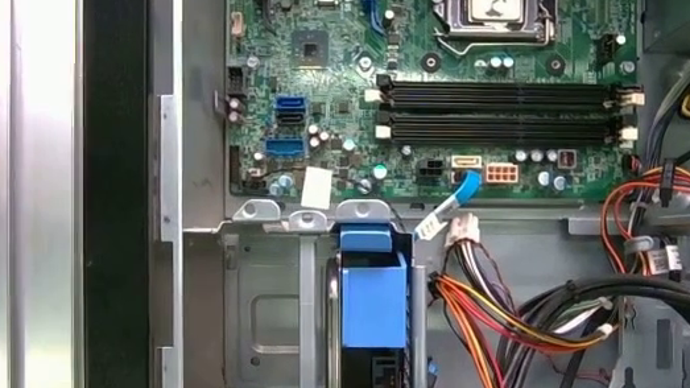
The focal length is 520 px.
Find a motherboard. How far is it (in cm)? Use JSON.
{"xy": [408, 53], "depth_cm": 31.5}
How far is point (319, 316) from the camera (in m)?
0.18
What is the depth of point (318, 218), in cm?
17.0
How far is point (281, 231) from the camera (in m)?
0.17
